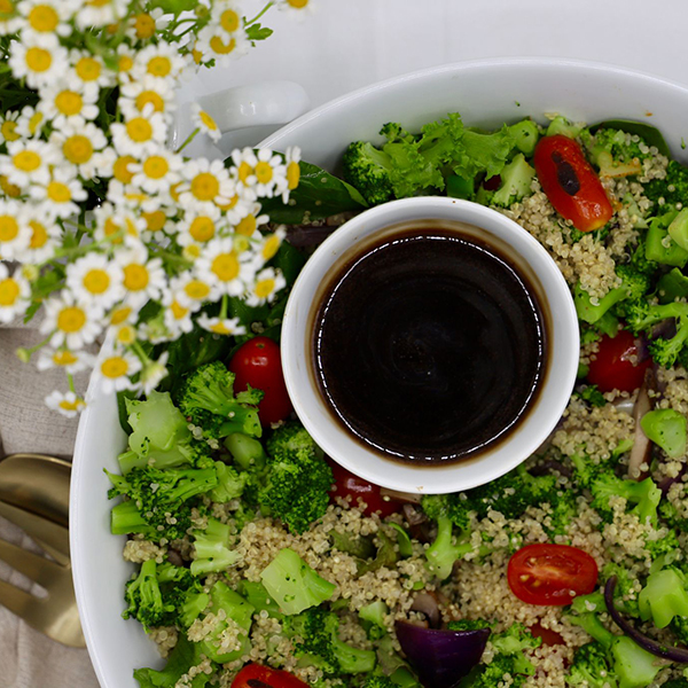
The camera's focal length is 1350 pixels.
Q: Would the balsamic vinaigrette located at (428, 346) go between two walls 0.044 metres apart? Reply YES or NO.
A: NO
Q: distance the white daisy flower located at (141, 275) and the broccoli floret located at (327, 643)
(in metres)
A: roughly 0.142 metres
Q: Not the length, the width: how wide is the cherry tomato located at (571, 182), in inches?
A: roughly 0.6 inches
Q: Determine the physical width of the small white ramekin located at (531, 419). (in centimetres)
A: roughly 8.8 centimetres
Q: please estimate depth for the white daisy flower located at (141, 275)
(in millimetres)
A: roughly 315 millimetres
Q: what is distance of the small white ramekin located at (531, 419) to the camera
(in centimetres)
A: roughly 40.5 centimetres
